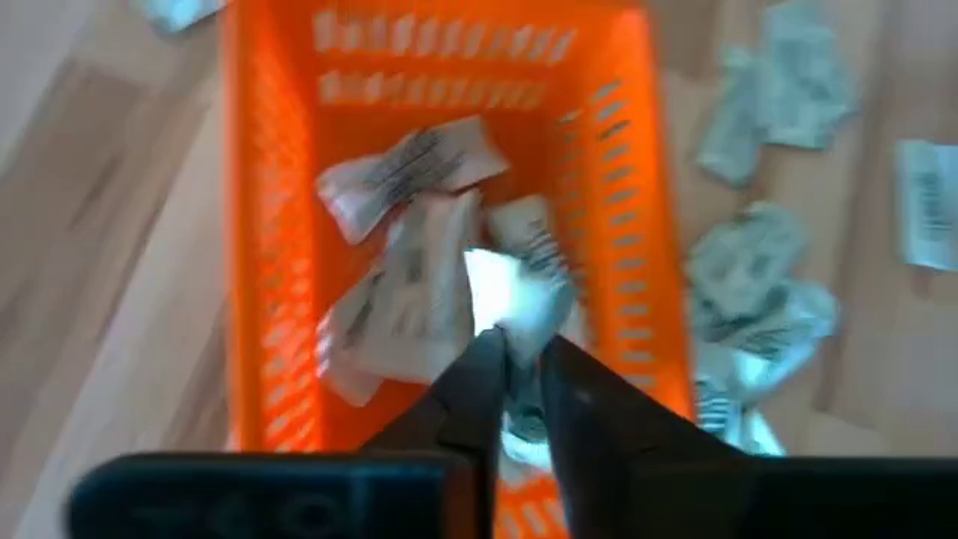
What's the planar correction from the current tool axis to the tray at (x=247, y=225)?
left 6.3 cm, up 2.9 cm
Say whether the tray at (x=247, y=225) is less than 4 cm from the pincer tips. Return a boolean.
false
